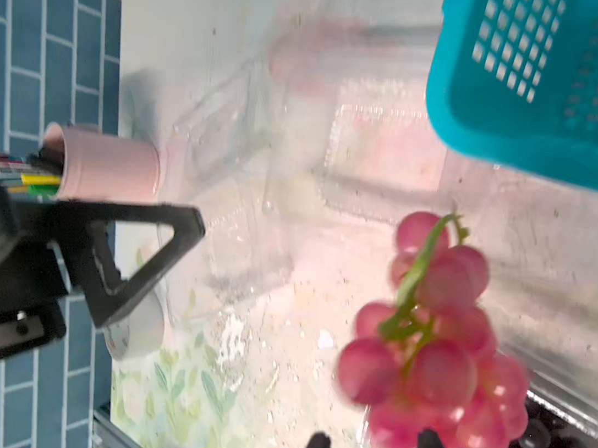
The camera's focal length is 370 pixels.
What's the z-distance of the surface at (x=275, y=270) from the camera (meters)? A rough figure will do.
Around 0.43 m

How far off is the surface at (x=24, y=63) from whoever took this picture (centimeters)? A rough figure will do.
Around 67 cm

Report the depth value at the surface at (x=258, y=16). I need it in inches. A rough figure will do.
Around 18 in

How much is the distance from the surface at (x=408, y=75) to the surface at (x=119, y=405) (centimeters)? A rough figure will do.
Around 68 cm

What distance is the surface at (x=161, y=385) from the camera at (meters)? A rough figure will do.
Around 0.60 m

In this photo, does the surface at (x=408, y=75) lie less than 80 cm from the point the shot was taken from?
Yes

